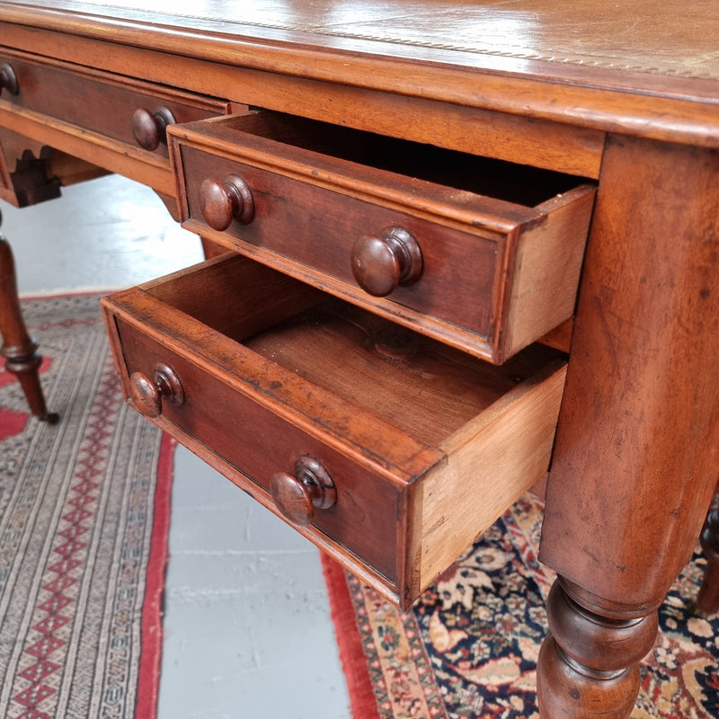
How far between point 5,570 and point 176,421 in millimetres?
663

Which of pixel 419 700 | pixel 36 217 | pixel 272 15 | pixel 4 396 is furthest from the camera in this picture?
pixel 36 217

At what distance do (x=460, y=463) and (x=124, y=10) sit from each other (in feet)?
1.94

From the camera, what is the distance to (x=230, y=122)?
0.56m

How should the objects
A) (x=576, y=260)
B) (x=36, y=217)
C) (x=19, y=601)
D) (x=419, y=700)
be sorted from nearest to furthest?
(x=576, y=260), (x=419, y=700), (x=19, y=601), (x=36, y=217)

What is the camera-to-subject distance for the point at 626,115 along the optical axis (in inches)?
14.0

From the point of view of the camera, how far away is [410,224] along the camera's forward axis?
42cm

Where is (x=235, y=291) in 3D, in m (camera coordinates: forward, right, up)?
(0.68, -0.12, 0.06)

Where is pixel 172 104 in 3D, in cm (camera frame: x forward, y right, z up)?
(68, -18, 24)

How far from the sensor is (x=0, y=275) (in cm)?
122

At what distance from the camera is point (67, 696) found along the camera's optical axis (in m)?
0.89

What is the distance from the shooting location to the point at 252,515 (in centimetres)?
116

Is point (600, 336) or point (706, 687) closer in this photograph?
point (600, 336)

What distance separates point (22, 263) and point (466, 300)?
6.65 feet

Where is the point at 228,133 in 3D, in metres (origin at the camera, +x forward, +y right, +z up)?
(0.52, -0.09, 0.16)

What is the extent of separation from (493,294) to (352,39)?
0.86 feet

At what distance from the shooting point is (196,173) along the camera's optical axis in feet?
1.85

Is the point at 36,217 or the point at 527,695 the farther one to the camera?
the point at 36,217

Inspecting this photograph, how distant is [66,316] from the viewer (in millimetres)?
1801

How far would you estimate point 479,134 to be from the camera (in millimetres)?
430

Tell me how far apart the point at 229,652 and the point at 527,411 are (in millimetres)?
636

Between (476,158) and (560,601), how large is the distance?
0.42 m

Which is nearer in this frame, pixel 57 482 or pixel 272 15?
pixel 272 15
